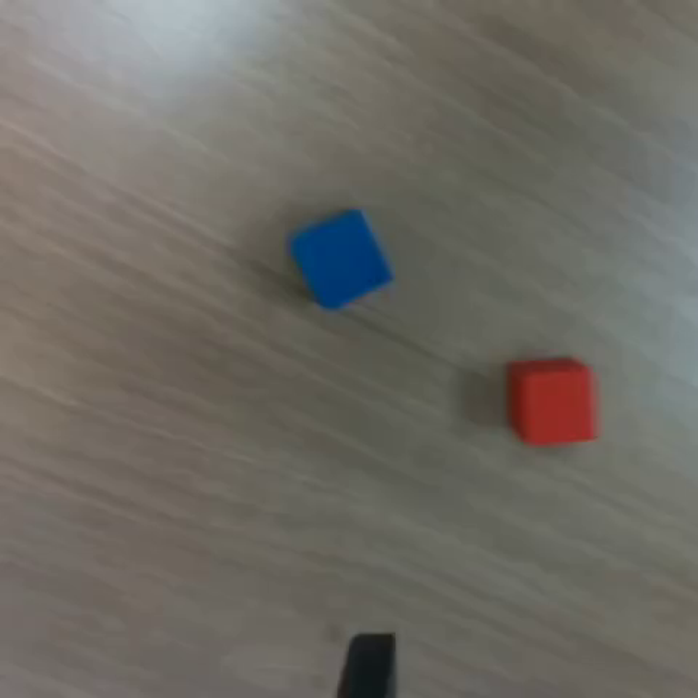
To reach the blue cube at <338, 253>, the red cube at <550, 391> would have to move horizontally in the image, toward the left.
The vertical direction in the picture that takes the red cube at <550, 391> to the blue cube at <338, 253> is up.
